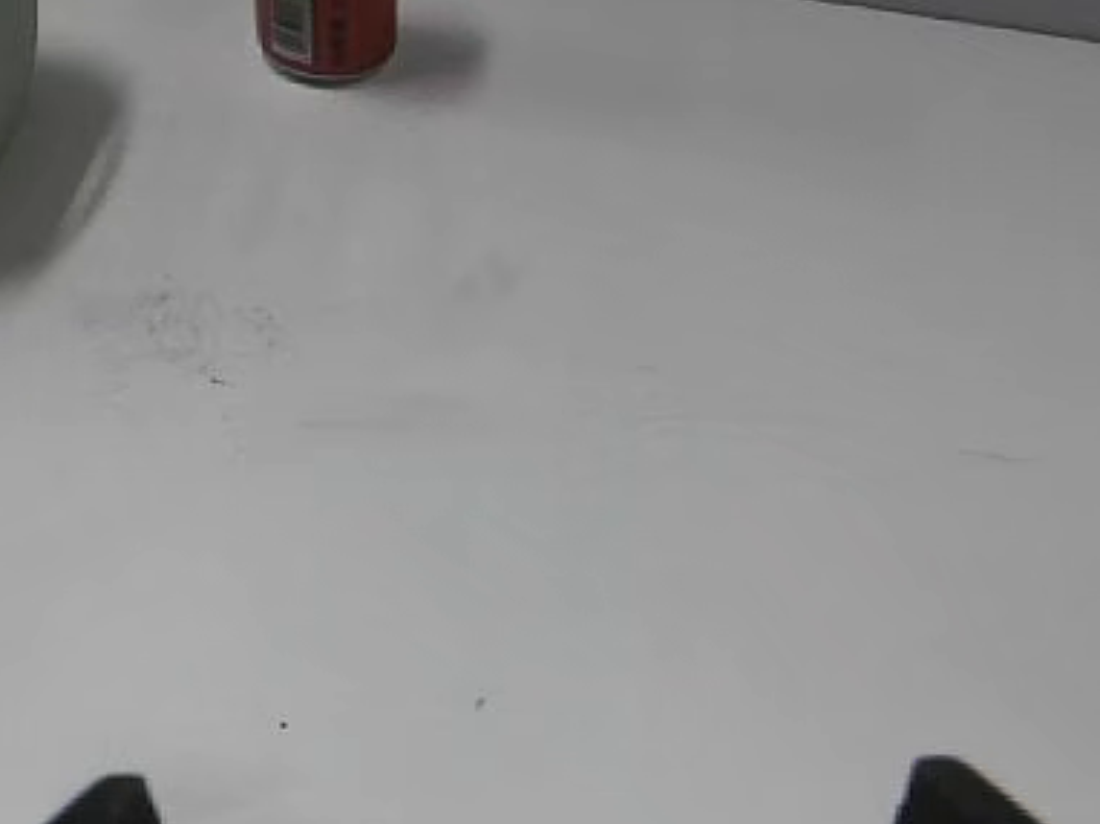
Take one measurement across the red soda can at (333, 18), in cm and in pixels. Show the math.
Physical size ≈ 5.2 cm
Endpoints: (257, 18), (395, 18)
Size in pixels = 395 − 257 = 138 px
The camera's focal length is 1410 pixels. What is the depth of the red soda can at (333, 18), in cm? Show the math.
Distance from the camera = focal length × physical size / size in pixels = 1410 × 5.2 / 138 = 53.1 cm
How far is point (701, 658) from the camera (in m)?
0.392
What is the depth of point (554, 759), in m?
0.367
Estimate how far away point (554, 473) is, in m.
0.431
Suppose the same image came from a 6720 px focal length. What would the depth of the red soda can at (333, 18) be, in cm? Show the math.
Distance from the camera = focal length × physical size / size in pixels = 6720 × 5.2 / 138 = 253.2 cm
